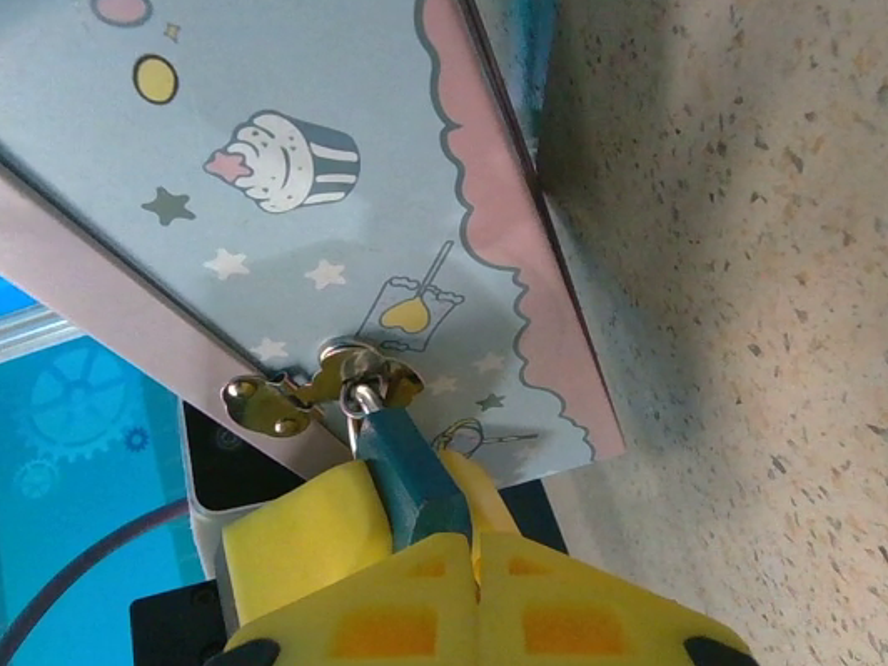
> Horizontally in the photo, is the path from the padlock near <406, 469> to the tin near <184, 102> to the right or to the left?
left
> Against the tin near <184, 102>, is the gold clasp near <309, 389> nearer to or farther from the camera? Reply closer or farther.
farther
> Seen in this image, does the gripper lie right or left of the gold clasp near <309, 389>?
right
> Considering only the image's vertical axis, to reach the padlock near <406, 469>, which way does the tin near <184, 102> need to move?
down
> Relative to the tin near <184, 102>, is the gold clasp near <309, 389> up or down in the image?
down
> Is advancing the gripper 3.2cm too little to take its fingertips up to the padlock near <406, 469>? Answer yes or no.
no
